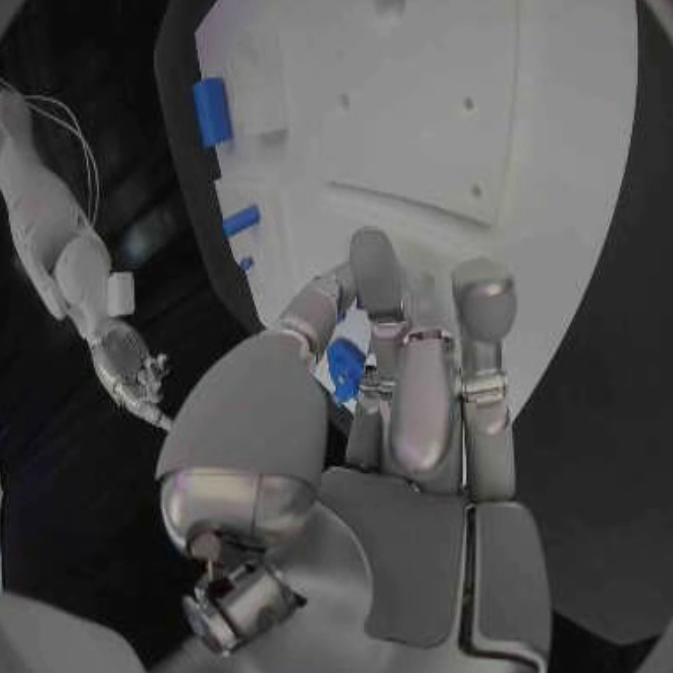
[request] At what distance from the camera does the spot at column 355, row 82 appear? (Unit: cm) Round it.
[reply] About 11cm.
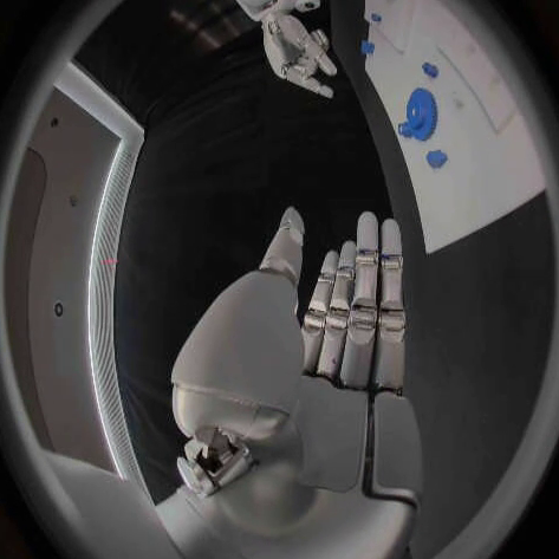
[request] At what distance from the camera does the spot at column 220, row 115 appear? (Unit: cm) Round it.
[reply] About 95cm.
